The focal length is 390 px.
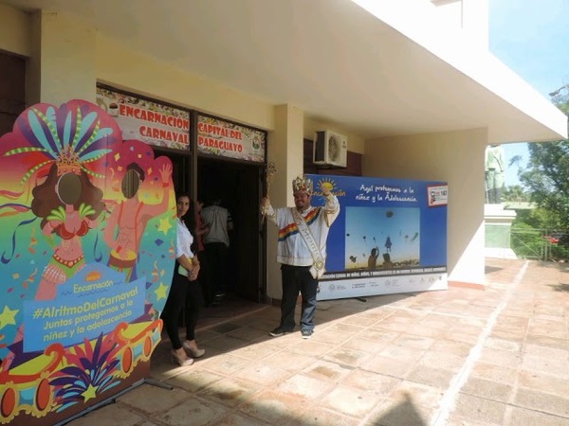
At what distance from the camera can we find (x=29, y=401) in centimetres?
213

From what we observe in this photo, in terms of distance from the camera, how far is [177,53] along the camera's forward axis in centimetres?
360

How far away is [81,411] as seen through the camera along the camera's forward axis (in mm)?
2438

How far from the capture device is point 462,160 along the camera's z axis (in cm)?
683

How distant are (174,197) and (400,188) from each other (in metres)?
4.28

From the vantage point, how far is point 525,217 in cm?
2003

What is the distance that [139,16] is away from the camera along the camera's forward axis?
2.93 metres

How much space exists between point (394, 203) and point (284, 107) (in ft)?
7.64

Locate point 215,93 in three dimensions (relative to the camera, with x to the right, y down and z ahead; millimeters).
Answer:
(-779, -1359, 4461)

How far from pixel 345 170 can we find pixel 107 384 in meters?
5.61

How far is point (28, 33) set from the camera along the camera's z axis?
283 centimetres

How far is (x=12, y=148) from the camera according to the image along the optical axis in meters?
1.97

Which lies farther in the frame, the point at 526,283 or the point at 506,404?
the point at 526,283

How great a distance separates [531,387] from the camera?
3.06 m

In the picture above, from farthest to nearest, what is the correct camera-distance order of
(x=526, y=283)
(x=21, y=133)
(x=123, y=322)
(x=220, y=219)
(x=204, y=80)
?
(x=526, y=283) → (x=220, y=219) → (x=204, y=80) → (x=123, y=322) → (x=21, y=133)

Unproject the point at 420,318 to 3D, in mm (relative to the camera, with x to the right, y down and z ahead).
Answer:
(1719, 1336, 4977)

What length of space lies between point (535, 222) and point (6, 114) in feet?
68.6

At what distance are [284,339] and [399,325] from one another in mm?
1495

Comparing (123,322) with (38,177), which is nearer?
(38,177)

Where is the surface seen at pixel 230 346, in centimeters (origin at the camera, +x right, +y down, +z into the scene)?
(-53, 131, 387)

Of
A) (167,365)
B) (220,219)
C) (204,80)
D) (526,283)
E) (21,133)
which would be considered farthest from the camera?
(526,283)

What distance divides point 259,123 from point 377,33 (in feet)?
7.41

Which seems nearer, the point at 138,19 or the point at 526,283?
the point at 138,19
